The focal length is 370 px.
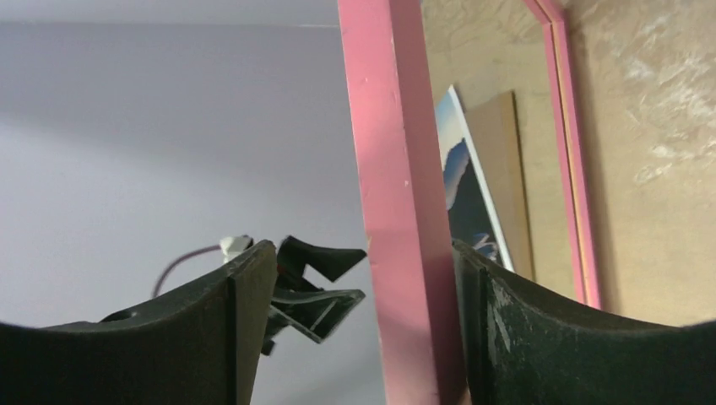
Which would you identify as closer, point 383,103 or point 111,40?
point 383,103

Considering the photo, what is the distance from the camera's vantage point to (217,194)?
0.775 m

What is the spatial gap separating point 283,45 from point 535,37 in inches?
21.89

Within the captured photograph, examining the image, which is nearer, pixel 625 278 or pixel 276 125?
pixel 625 278

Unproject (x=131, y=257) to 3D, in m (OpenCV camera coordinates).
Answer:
(-0.473, 0.099, 0.736)

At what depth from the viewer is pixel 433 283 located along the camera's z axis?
0.396 feet

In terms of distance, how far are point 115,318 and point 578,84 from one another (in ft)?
1.374

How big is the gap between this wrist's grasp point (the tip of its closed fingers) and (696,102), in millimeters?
290

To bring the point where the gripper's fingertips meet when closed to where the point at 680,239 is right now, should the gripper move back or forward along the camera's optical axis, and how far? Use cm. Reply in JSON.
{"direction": "forward", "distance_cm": 13.9}

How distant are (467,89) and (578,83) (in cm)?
20.8

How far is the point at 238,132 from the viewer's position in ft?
2.557

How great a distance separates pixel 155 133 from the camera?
2.418 feet

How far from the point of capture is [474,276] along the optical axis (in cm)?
11.1

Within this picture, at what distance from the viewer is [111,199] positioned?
721 mm

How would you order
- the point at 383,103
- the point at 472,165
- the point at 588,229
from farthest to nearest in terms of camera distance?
the point at 472,165 → the point at 588,229 → the point at 383,103

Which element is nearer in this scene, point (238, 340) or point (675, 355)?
point (675, 355)

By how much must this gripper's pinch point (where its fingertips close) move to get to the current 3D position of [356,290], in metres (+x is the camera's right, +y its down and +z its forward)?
(-0.008, 0.086, 0.302)

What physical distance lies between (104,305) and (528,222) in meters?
0.794

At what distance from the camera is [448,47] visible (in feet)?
1.947

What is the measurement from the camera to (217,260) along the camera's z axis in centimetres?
78.0

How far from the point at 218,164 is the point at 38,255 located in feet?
1.218

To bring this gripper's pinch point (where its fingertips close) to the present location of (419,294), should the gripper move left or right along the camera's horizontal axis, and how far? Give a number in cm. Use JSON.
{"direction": "right", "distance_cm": 1.9}

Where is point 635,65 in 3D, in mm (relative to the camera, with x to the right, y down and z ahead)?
(229, -122, 307)

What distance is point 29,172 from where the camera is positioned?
2.233 feet

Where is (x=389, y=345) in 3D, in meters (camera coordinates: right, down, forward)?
(0.009, 0.048, 0.128)

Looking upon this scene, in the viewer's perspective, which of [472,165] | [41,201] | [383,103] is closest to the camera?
[383,103]

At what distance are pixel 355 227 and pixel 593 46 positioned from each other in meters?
0.603
